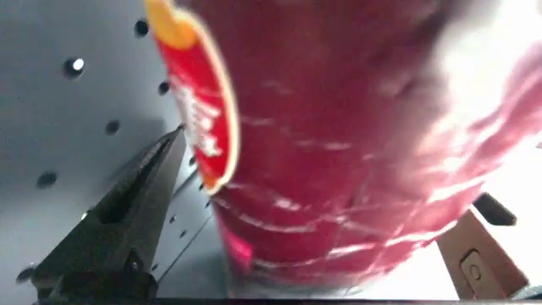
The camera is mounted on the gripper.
The distance between the lens and the point at column 18, row 145 is 72 mm.
The 3D distance between the point at column 63, row 30 and the point at column 133, row 102 comes to 28 mm.
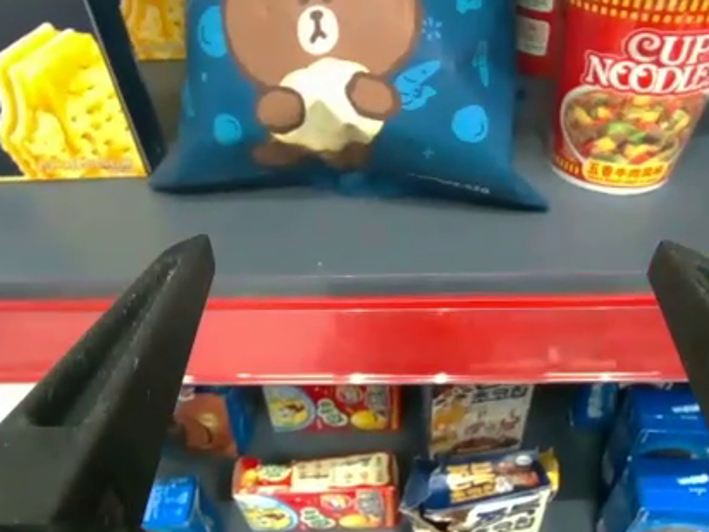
The distance between the lens and the point at column 462, row 104 is 236 mm.
The 3D distance between the point at column 462, row 104 and the point at column 592, row 305 comes to 100 mm.
